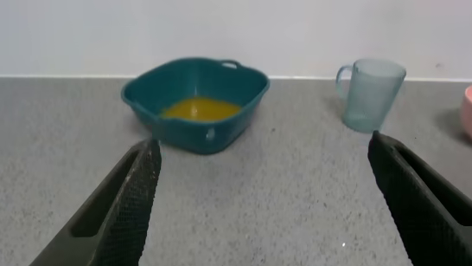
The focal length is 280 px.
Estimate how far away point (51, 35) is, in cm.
61.8
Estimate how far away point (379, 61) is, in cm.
48.9
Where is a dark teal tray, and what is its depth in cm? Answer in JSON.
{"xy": [215, 79], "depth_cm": 55.8}
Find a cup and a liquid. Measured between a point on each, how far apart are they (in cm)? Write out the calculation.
Cup: pixel (365, 100), depth ≈ 46.7 cm
Liquid: pixel (198, 108), depth ≈ 55.6 cm
Gap across the image ≈ 29.4 cm
Depth gap = 55.6 − 46.7 = 8.9 cm
Total distance = √(gap across the image² + depth gap²) = √(29.4² + 8.9²) = 30.7 cm
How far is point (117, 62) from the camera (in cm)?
65.7
